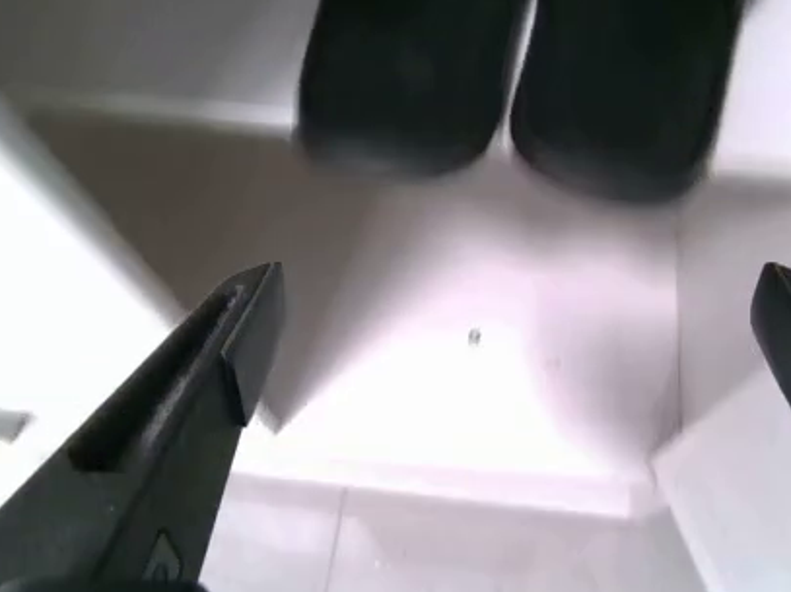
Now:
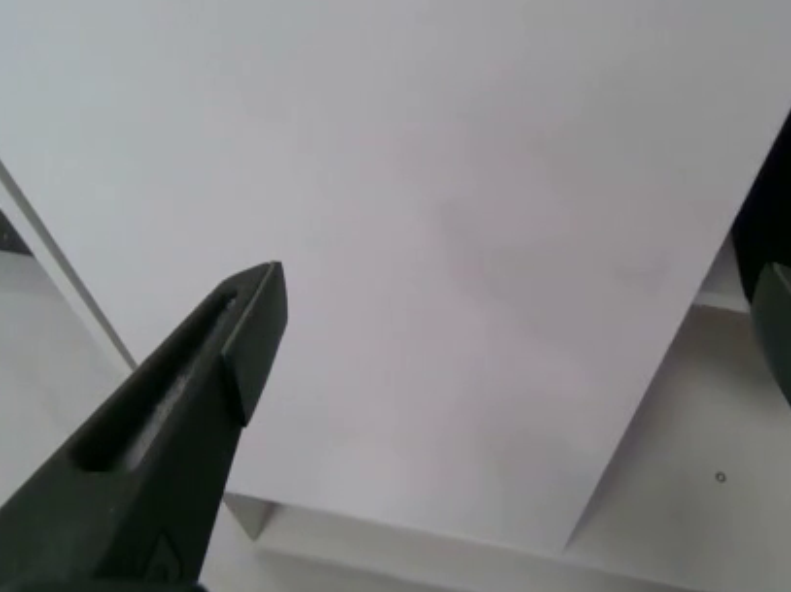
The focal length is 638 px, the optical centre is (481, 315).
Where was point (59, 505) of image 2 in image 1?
on the gripper
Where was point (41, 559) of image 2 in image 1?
on the gripper
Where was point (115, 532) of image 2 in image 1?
on the gripper
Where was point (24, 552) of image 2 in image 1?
on the gripper
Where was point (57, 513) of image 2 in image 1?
on the gripper
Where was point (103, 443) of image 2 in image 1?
on the gripper
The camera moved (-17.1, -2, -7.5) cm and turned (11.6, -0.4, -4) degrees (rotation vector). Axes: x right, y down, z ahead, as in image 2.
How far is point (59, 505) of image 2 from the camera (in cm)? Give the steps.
Same point in image 1: it moves with the camera, so can't triangulate
Depth by eye ≈ 6.8 cm
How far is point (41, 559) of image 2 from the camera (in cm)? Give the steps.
Same point in image 1: it moves with the camera, so can't triangulate
Depth by eye ≈ 6.2 cm
